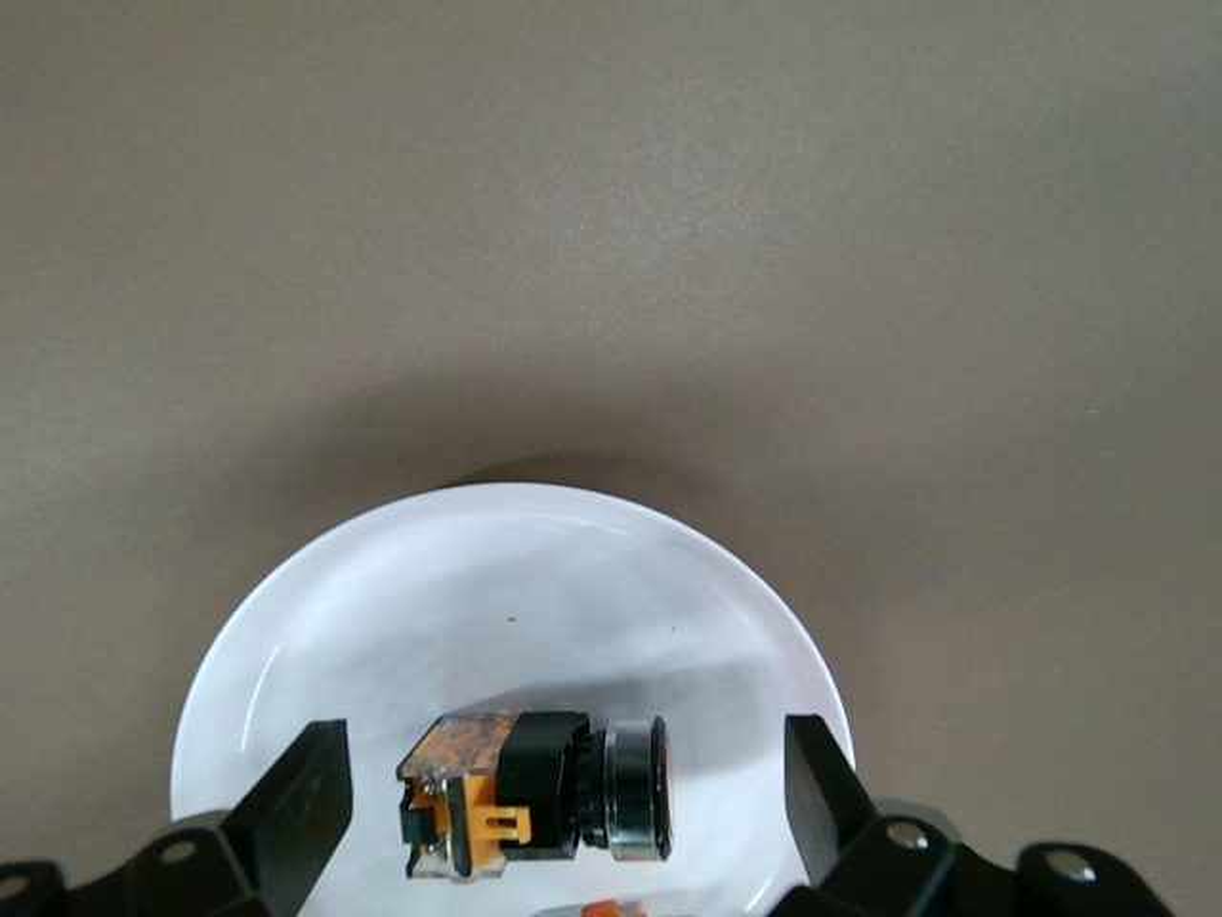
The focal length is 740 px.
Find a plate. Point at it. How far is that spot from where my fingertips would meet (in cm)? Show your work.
Where the fingertips would meet: at (566, 730), depth ≈ 16.4 cm
Plate: at (485, 597), depth ≈ 20.8 cm
Ahead = object depth - fingertip depth = 20.8 - 16.4 = 4.4 cm
Right of the fingertips ≈ -2.5 cm
Down from the fingertips ≈ -2.2 cm
Distance = √(ahead² + right² + down²) = √(4.4² + (-2.5)² + (-2.2)²) = 5.5 cm
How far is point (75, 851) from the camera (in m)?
0.22
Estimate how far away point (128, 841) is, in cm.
21.9
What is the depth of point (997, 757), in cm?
22.5
